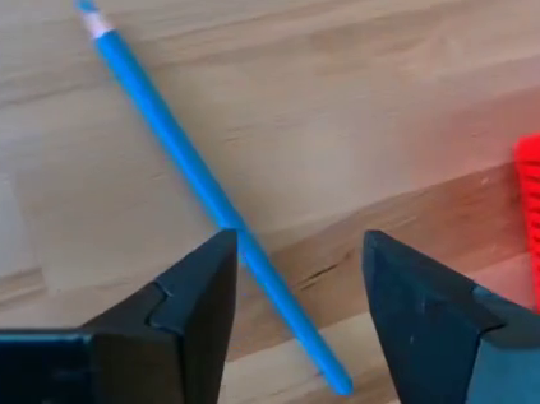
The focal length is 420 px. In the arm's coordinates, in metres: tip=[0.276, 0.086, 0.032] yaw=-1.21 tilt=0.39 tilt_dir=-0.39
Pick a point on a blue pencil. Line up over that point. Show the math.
Blue pencil: pixel (204, 182)
Spot straight below the gripper: (262, 222)
Gap right in the picture ~ -0.022 m
Gap up in the picture ~ 0.016 m
Picture right, in the arm's axes = (cos(yaw), sin(yaw)) = (cos(-1.21), sin(-1.21)) = (0.353, -0.936)
Picture up, in the arm's axes = (-sin(yaw), cos(yaw)) = (0.936, 0.353)
Move = gap right * picture right + gap up * picture up = -0.022 * (0.353, -0.936) + 0.016 * (0.936, 0.353) = (0.007, 0.026) m
New position = tip + move = (0.276, 0.086) + (0.007, 0.026) = (0.283, 0.112) m
Length of the move = sqrt(0.007**2 + 0.026**2) = 0.027 m
Lined up to begin with (within 0.02 m)? 0.027 >= 0.02, so no
